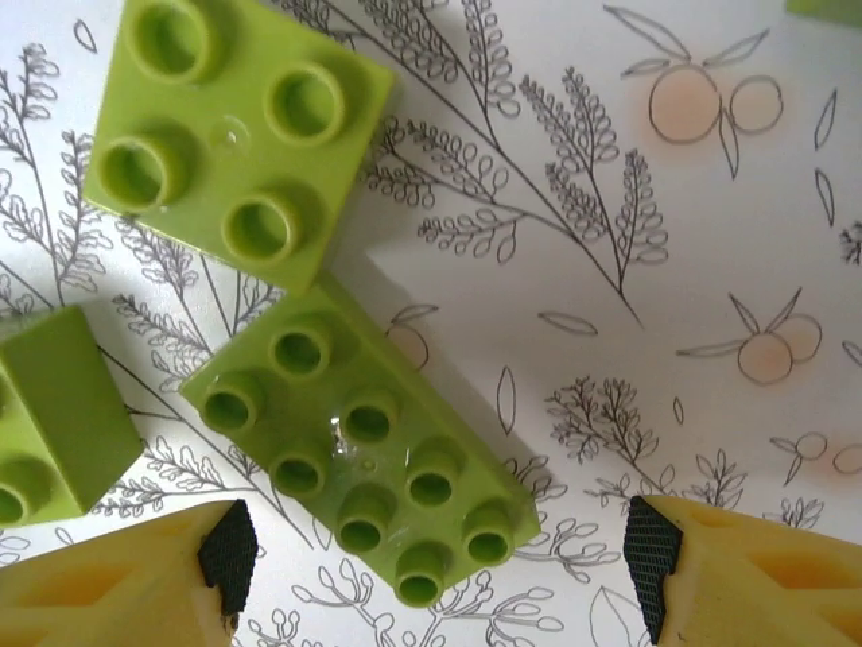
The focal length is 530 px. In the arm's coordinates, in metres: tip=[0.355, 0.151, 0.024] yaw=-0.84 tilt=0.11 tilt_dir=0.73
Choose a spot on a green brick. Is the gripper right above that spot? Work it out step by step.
Green brick: pixel (315, 396)
Where the gripper would land: (441, 515)
Gap right in the picture ≈ -0.020 m
Gap up in the picture ≈ 0.025 m
Picture right, in the arm's axes = (cos(yaw), sin(yaw)) = (cos(-0.84), sin(-0.84)) = (0.667, -0.745)
Picture up, in the arm's axes = (-sin(yaw), cos(yaw)) = (0.745, 0.667)
Move = gap right × picture right + gap up × picture up = -0.020 × (0.667, -0.745) + 0.025 × (0.745, 0.667) = (0.005, 0.032) m
Goal = tip + move = (0.355, 0.151) + (0.005, 0.032) = (0.360, 0.183) m
Distance to move = √(0.005² + 0.032²) = 0.032 m
Lined up (within 0.02 m)? 0.032 ≥ 0.02, so no
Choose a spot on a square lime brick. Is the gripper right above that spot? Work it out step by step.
Square lime brick: pixel (70, 441)
Where the gripper would land: (441, 515)
Gap right in the picture ≈ -0.061 m
Gap up in the picture ≈ 0.019 m
Picture right, in the arm's axes = (cos(yaw), sin(yaw)) = (cos(-0.84), sin(-0.84)) = (0.667, -0.745)
Picture up, in the arm's axes = (-sin(yaw), cos(yaw)) = (0.745, 0.667)
Move = gap right × picture right + gap up × picture up = -0.061 × (0.667, -0.745) + 0.019 × (0.745, 0.667) = (-0.027, 0.058) m
Goal = tip + move = (0.355, 0.151) + (-0.027, 0.058) = (0.328, 0.209) m
Distance to move = √((-0.027)² + 0.058²) = 0.064 m
Lined up (within 0.02 m)? 0.064 ≥ 0.02, so no
